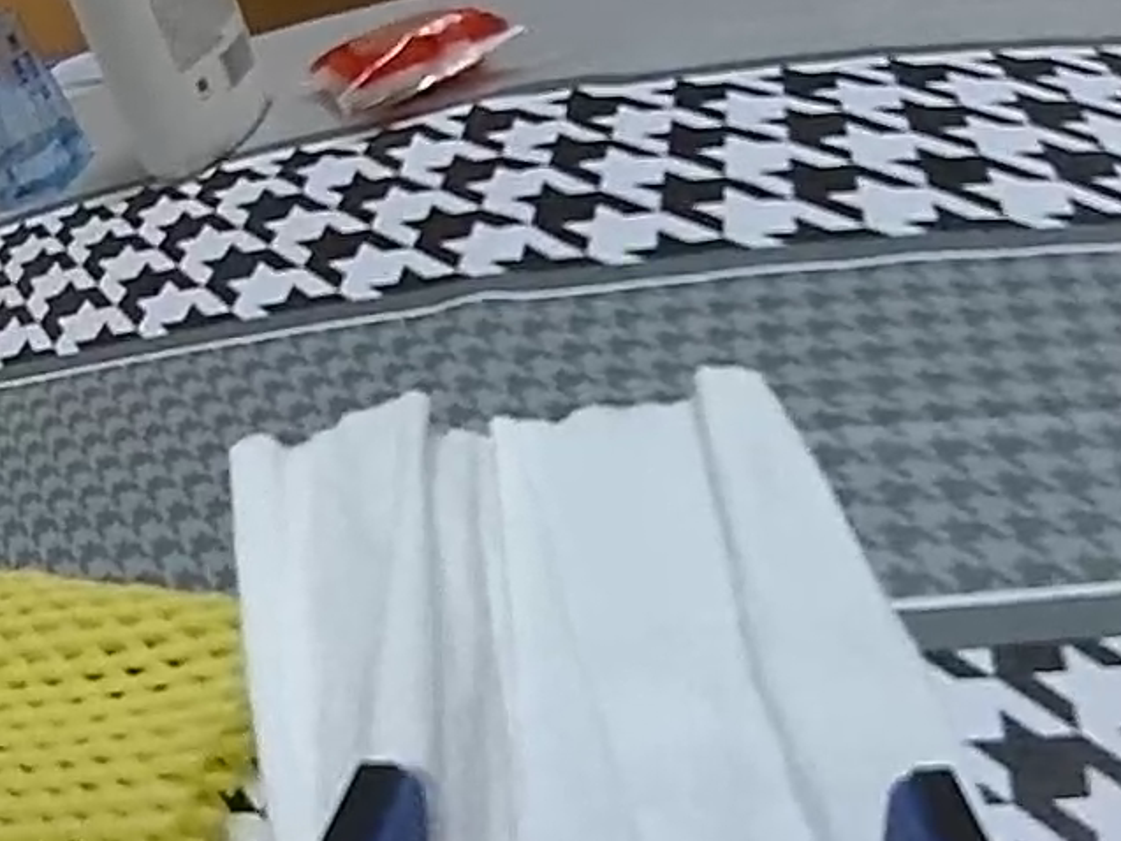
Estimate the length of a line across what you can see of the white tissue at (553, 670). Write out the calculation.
Real size ≈ 11.0 cm
Edge pixels: (251, 698), (909, 639)
Size in pixels = √((909 − 251)² + (698 − 639)²) = 661 px
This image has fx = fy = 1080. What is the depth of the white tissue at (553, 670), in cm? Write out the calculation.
Depth = focal length × real size / size in pixels = 1080 × 11.0 / 661 = 18.0 cm
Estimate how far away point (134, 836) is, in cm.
16.3
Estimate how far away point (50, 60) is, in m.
1.371
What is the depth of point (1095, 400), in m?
0.204
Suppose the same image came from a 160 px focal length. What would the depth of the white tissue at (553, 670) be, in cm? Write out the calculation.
Depth = focal length × real size / size in pixels = 160 × 11.0 / 661 = 2.7 cm
